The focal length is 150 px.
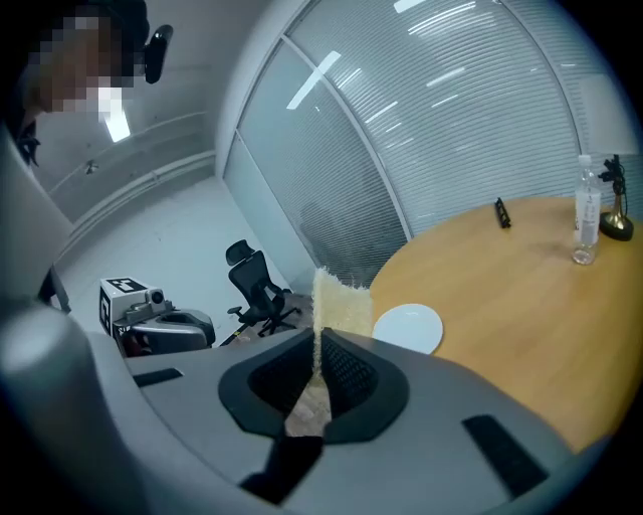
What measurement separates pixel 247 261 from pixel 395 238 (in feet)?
4.525

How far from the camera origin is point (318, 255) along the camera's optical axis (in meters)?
1.639

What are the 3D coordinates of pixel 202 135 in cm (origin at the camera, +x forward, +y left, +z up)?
(178.6, 205.7, 208.4)

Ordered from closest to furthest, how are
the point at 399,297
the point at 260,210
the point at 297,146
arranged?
1. the point at 399,297
2. the point at 297,146
3. the point at 260,210

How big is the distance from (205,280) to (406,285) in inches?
106.69

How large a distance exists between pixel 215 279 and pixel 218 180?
1720 mm

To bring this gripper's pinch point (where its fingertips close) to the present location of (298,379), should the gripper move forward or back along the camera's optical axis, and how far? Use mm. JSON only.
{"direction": "back", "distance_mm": 25}

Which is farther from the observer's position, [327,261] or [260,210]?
[260,210]

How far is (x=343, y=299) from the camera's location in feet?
0.433

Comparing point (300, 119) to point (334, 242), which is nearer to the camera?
point (300, 119)

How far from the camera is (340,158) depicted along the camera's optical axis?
0.908 metres

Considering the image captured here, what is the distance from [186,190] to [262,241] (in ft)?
5.371

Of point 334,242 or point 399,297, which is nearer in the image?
point 399,297

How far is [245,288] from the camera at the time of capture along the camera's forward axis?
1.448m

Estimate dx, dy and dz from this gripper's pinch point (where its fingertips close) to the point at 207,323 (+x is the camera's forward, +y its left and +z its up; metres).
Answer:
(0.028, 0.118, -0.020)

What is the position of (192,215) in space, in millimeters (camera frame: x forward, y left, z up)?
(2007, 2126, 668)

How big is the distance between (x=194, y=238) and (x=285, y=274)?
1628mm

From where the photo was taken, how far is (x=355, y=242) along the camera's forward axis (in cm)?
123.9

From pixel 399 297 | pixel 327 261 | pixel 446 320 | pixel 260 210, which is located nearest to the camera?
pixel 446 320

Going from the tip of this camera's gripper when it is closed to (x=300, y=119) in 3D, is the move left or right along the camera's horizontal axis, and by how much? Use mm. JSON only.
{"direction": "left", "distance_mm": 147}

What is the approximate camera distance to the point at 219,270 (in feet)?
7.252

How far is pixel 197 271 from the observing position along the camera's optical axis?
2.019 metres

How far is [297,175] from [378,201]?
0.723 metres

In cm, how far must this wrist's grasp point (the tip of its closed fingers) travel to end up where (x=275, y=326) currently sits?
200.0

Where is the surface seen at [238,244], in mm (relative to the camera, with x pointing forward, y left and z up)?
(1430, 848, 117)

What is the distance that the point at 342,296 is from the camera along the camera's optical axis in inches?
5.21

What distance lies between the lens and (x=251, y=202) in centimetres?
194.7
